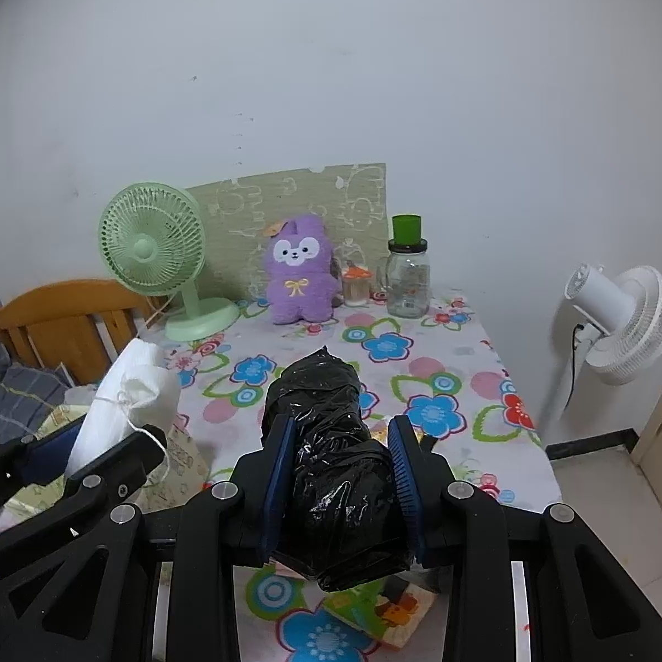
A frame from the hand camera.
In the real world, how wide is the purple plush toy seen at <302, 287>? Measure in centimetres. 12.6 centimetres
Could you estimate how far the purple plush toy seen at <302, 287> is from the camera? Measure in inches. 25.1 inches
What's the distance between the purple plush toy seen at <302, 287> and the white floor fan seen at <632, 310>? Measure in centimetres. 70.8 centimetres
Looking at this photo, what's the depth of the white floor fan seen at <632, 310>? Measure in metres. 0.537 metres
